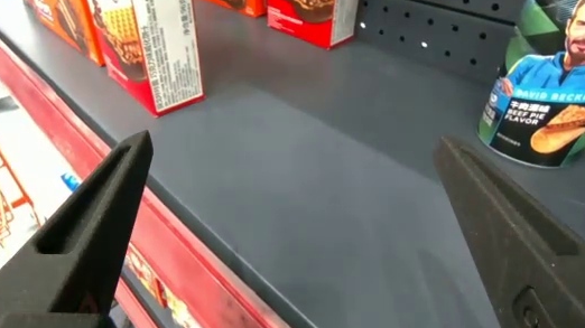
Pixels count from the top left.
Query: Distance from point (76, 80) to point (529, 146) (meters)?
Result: 0.384 m
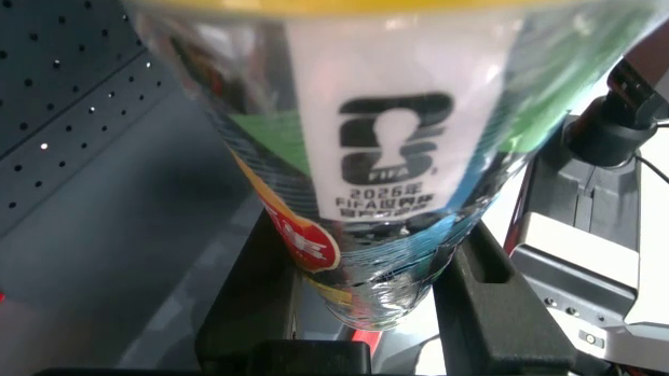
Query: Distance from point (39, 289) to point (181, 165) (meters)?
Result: 0.145 m
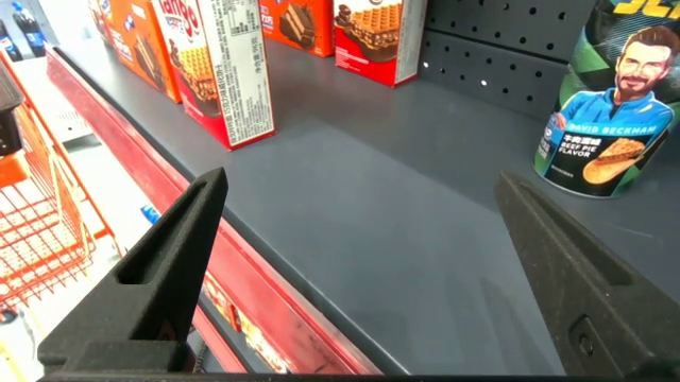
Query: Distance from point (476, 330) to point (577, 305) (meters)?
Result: 0.117 m
